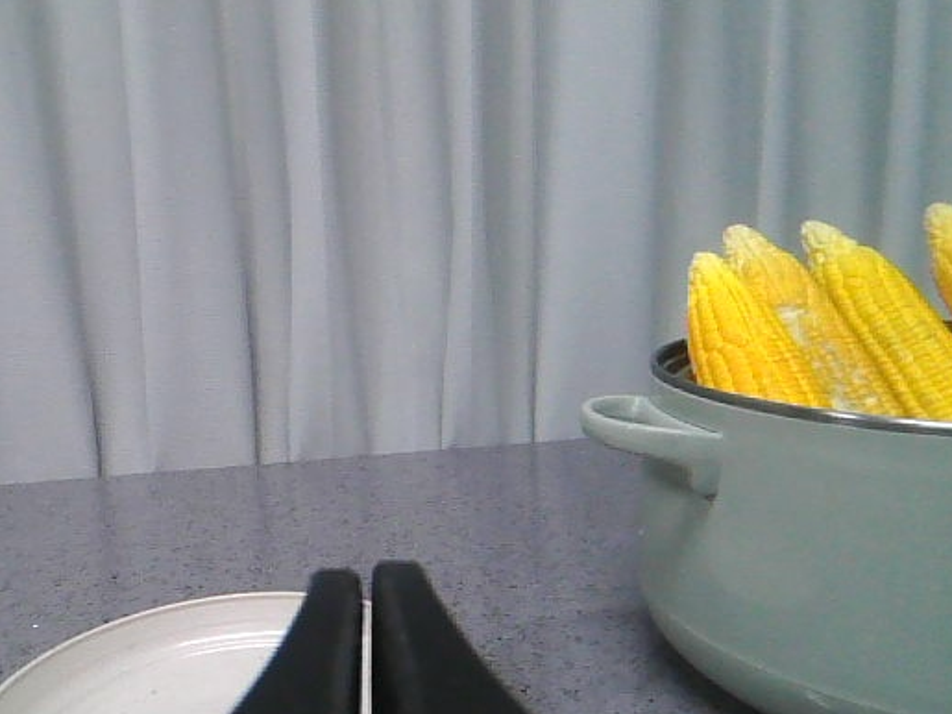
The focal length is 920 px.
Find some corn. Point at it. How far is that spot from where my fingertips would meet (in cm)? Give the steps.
Where the fingertips would meet: at (363, 626), depth ≈ 12.0 cm
Corn: at (919, 354), depth ≈ 42.6 cm
Ahead = object depth − fingertip depth = 42.6 − 12.0 = 30.6 cm
Right of the fingertips ≈ 25.5 cm
Down from the fingertips ≈ -5.0 cm
Distance = √(ahead² + right² + down²) = √(30.6² + 25.5² + (-5.0)²) = 40.1 cm
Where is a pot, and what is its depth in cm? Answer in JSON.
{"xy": [808, 533], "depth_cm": 31.6}
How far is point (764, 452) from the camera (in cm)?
32.6
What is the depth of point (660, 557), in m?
0.38
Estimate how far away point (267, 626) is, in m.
0.44
